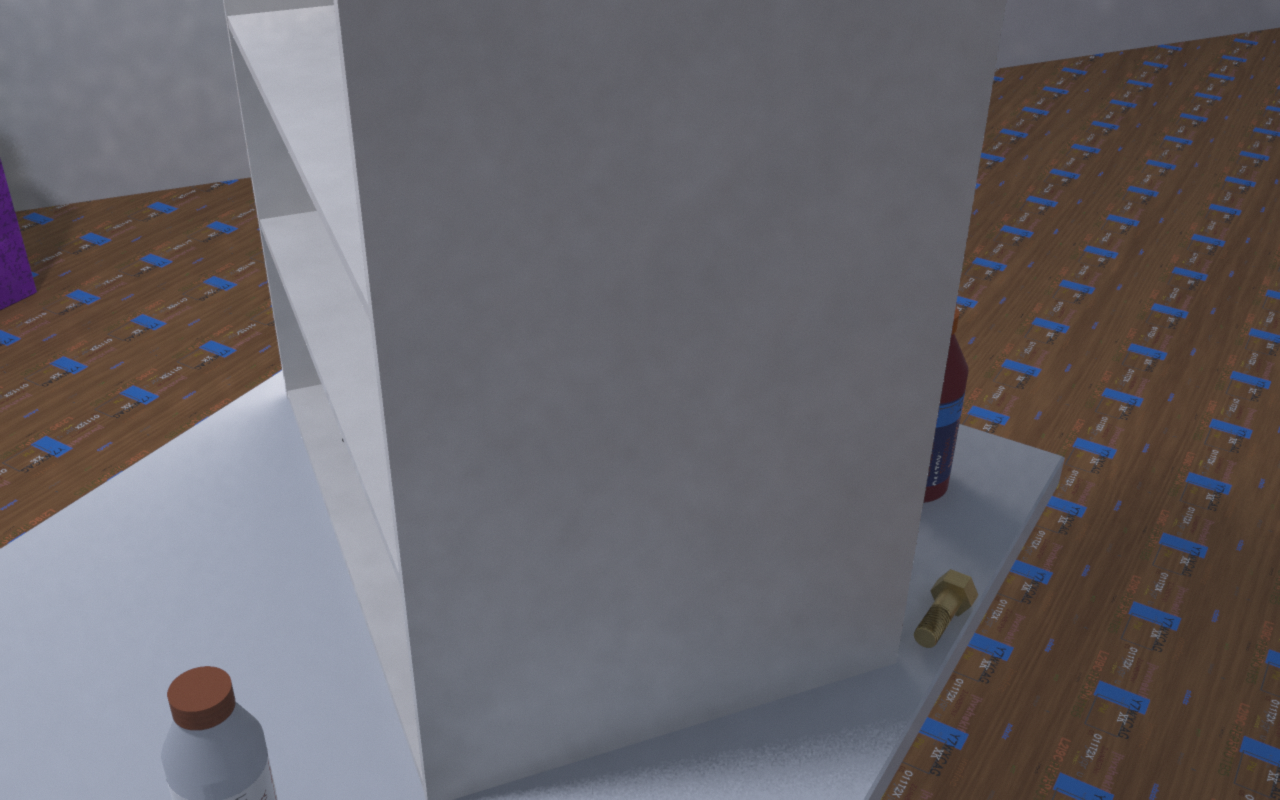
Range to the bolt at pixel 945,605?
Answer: 85.7 centimeters
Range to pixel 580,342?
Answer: 61.6 centimeters
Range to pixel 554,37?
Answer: 53.3 centimeters
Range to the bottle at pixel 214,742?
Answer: 63.8 centimeters
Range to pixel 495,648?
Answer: 69.7 centimeters
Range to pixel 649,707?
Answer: 77.0 centimeters
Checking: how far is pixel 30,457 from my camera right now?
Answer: 205.4 centimeters
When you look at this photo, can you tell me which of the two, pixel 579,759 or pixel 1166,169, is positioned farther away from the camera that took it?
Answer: pixel 1166,169
